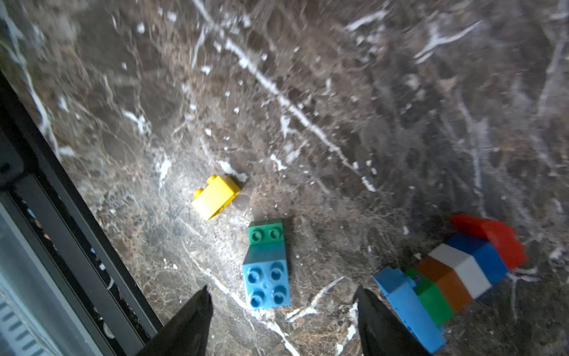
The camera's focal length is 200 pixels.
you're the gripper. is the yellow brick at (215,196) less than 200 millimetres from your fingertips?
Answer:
yes
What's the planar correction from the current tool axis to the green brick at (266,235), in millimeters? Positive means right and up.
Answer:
[-15, -31]
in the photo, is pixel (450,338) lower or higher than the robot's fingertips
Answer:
lower
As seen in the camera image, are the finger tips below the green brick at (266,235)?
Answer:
yes
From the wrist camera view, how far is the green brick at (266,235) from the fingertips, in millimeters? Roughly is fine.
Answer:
84
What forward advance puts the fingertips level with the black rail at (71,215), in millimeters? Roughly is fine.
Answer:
96
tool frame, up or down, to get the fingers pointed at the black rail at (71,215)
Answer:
down
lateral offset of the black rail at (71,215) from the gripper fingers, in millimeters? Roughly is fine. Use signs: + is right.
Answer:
-207
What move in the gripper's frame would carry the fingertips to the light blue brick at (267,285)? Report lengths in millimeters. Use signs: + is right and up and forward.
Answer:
[-11, -36, 34]
